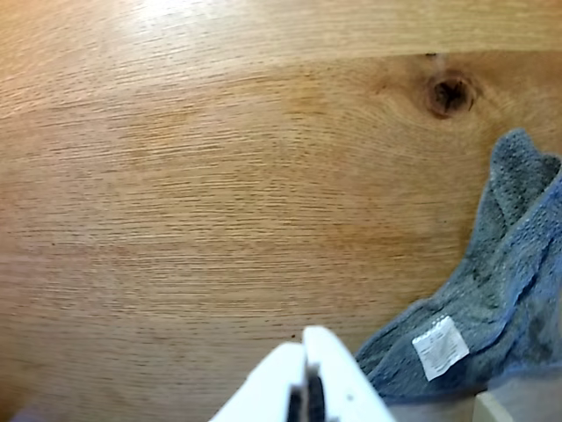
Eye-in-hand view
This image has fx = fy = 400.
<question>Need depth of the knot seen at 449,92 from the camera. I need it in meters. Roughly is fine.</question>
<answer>0.17m</answer>
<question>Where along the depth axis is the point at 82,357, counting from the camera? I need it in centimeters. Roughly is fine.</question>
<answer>20cm</answer>
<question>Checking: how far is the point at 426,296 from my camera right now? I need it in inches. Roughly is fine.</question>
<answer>7in</answer>
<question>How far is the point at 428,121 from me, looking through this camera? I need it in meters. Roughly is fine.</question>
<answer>0.18m</answer>
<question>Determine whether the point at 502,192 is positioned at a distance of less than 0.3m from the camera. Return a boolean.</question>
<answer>true</answer>
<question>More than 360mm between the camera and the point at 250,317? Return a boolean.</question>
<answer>false</answer>
